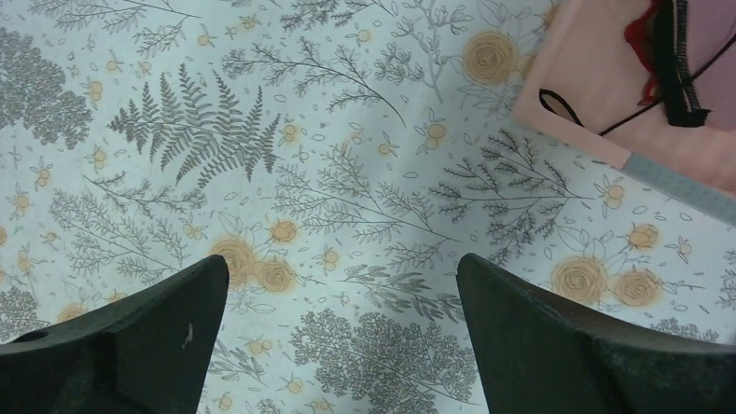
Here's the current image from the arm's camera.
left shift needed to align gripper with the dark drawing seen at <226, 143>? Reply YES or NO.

YES

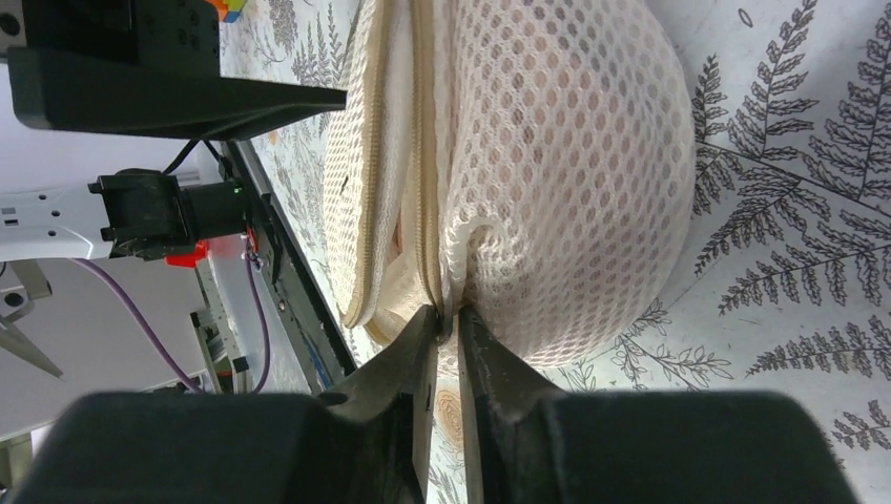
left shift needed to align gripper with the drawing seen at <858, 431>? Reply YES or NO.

NO

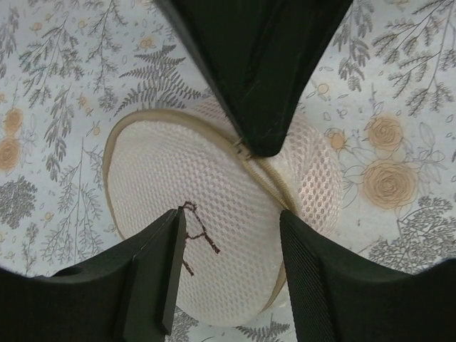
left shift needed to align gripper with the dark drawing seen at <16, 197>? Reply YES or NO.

YES

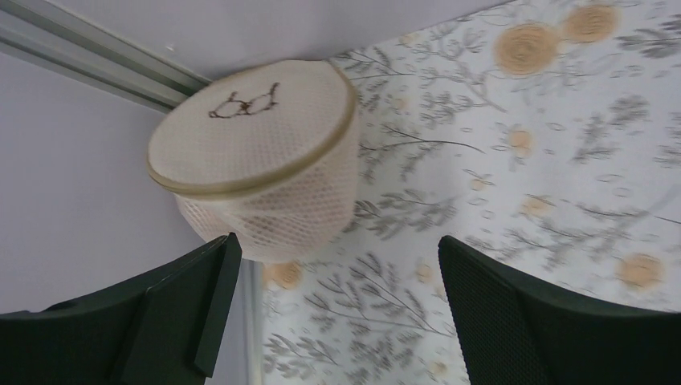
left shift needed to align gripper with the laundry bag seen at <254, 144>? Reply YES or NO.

YES

